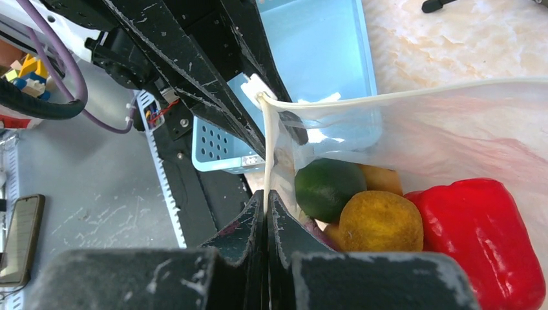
(1) Measured horizontally, which is nearer the left border of the photo: the food at [381, 222] or the red pepper at [472, 222]?
Solution: the food
(2) Starting from the middle of the photo, should the arm slide right or left to touch the food at [381, 222]?
Solution: right
